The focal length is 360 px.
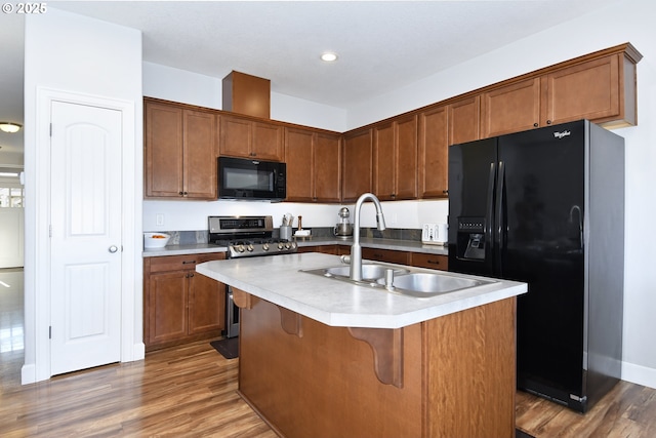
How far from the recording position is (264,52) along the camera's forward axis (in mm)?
3367

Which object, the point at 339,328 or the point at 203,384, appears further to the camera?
the point at 203,384

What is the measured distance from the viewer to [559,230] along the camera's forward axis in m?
2.21

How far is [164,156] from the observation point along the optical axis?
344 cm

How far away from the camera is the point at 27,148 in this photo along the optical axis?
8.35ft

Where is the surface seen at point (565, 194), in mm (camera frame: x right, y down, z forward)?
(1443, -150, 2184)

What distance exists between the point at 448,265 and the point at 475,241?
0.29m

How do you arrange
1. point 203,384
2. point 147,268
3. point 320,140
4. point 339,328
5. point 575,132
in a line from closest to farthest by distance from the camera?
point 339,328 → point 575,132 → point 203,384 → point 147,268 → point 320,140

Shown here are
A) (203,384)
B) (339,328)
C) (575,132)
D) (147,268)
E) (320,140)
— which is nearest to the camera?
(339,328)

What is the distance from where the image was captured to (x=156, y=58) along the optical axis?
11.6 feet

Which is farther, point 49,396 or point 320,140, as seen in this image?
point 320,140

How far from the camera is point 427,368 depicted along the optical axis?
124 cm

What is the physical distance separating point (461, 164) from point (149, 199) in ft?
9.21

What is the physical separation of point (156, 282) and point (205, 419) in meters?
1.44

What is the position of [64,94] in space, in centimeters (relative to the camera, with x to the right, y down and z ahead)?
(-196, -92, 266)

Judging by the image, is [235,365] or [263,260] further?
[235,365]

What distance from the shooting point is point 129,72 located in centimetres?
293

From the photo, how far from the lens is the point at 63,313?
8.81 ft

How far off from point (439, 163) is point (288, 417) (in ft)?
8.72

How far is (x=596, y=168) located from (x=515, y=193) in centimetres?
46

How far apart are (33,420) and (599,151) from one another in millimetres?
3755

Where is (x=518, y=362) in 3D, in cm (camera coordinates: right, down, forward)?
(128, 96, 241)

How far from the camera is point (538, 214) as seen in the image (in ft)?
7.55
